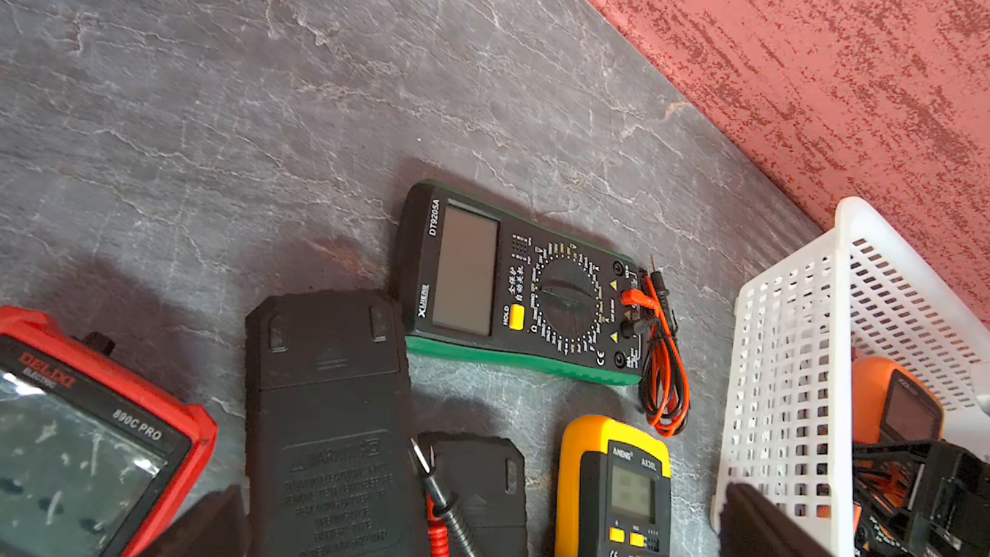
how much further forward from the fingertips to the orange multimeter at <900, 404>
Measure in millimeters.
210

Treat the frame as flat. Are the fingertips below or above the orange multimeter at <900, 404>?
below

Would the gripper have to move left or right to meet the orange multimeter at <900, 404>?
right

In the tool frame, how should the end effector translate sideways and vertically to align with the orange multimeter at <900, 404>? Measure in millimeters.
right 313, down 184

